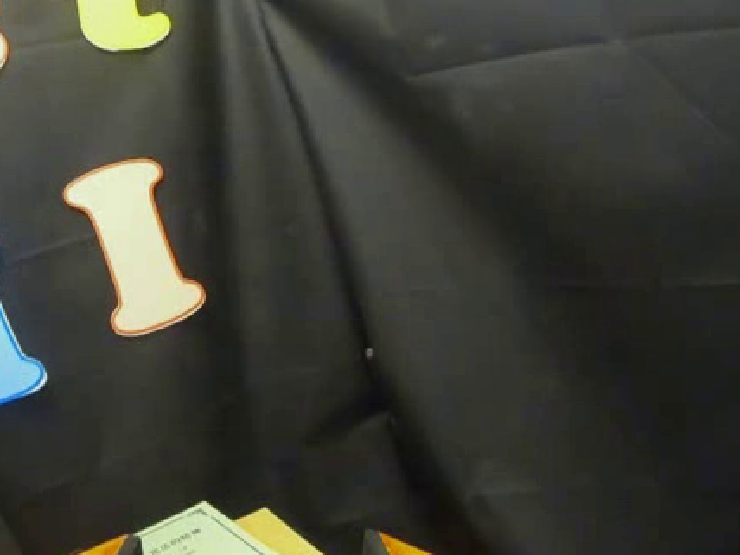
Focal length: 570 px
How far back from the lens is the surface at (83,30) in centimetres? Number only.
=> 75.8
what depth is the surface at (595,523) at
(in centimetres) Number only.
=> 71.3
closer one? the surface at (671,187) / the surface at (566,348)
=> surface at (671,187)
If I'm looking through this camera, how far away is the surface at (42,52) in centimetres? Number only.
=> 70.7
